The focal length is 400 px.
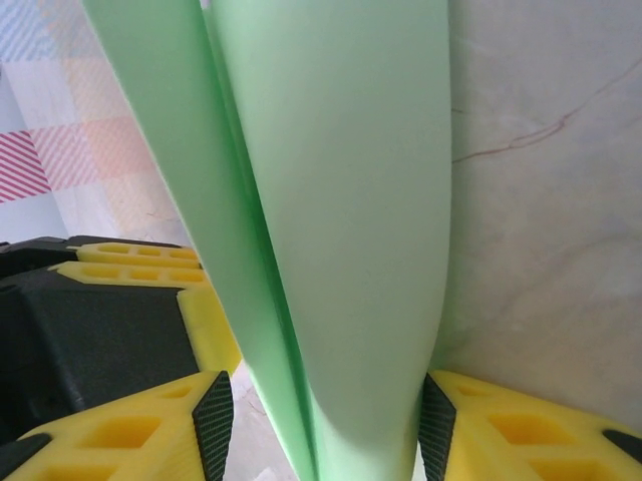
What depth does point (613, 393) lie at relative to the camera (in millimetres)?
64

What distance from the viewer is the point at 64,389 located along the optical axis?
0.332 ft

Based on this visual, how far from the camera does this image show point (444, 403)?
73 mm

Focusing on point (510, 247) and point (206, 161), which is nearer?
point (510, 247)

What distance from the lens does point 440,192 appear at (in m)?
0.074

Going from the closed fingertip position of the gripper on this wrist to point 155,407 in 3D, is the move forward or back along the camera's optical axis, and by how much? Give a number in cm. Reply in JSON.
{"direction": "back", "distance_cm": 2.1}

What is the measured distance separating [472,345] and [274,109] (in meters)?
0.064

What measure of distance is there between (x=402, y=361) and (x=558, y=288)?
0.120ft

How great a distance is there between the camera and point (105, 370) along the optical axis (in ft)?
0.336

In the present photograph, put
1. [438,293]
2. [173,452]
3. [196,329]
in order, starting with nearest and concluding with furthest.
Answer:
[173,452]
[438,293]
[196,329]

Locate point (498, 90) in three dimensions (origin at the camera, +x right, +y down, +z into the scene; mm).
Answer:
(29, -24, 62)

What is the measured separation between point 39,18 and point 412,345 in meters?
0.322

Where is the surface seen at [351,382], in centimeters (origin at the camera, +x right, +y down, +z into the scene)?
(0.8, 3.4, 9.4)

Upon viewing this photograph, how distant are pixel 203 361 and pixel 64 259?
0.061m

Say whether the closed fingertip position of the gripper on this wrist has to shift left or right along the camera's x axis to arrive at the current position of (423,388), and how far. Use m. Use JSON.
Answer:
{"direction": "right", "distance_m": 0.022}

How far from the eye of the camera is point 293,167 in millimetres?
83

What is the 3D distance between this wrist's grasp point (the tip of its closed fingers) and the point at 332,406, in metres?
0.011

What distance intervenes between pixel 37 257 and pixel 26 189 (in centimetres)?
51.5

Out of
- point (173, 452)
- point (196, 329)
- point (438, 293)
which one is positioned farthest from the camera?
point (196, 329)

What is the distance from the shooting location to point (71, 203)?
0.424m

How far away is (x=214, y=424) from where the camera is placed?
81 mm

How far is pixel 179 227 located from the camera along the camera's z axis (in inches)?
7.63

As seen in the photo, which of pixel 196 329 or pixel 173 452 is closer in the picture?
pixel 173 452

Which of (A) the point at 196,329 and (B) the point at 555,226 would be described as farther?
(A) the point at 196,329

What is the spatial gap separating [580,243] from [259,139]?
63 mm

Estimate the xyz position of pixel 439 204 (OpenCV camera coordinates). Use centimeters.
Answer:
(2.3, -0.7, 7.4)

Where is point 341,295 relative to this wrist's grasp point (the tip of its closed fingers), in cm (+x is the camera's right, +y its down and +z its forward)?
(0.4, -2.3, -0.5)
